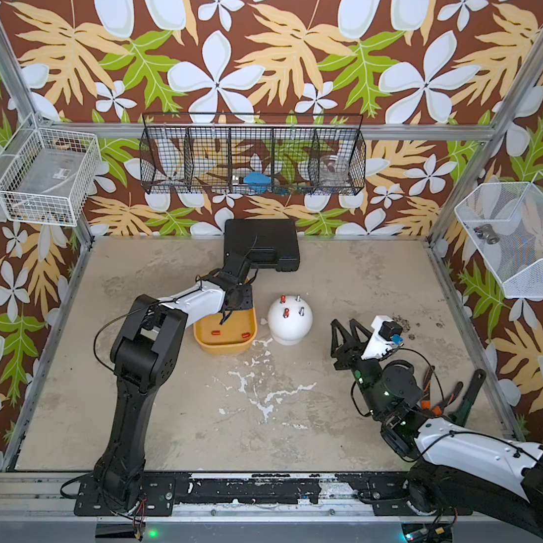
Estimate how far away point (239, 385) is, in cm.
90.6
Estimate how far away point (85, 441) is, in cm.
82.8
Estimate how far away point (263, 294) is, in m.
1.086
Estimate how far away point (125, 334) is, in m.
0.588
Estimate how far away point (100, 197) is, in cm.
114.0
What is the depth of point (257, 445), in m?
0.823
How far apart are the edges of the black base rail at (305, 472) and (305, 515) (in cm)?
7.9
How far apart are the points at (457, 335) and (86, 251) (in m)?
1.184
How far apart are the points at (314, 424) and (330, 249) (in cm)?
57.1
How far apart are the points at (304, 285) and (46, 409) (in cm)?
76.2
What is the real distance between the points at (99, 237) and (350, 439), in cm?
99.3
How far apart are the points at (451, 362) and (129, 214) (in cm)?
104.2
